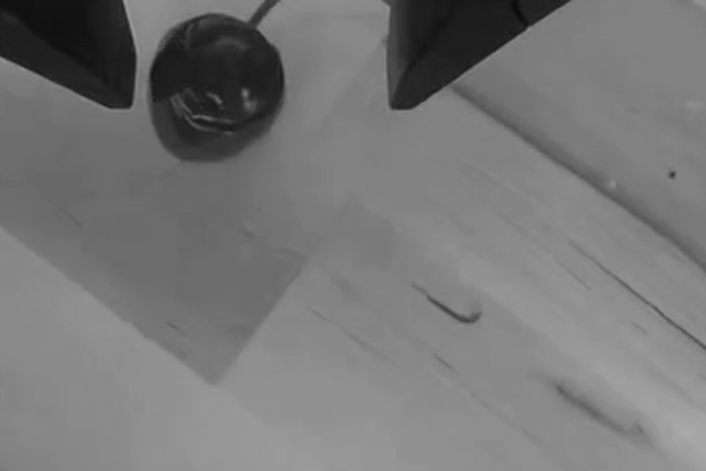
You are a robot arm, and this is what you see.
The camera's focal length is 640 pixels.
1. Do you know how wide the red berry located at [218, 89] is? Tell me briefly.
23 mm or so.
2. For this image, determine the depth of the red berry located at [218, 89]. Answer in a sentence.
I'd say 108 mm.
